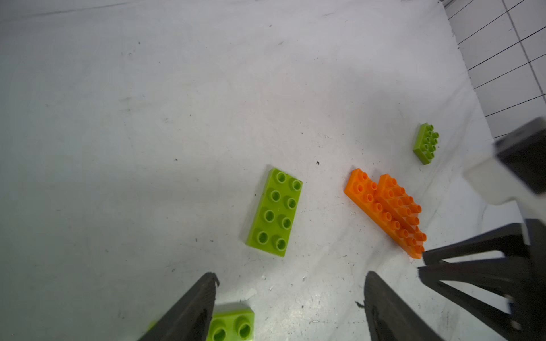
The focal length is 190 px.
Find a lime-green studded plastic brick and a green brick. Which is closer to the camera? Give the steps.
Lime-green studded plastic brick: at (273, 219), depth ≈ 15.0 cm
Green brick: at (232, 324), depth ≈ 12.5 cm
Compare the depths: 12.5 < 15.0
Closer to the camera: green brick
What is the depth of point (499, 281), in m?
0.135
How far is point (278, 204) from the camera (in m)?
0.159
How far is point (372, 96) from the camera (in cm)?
27.7
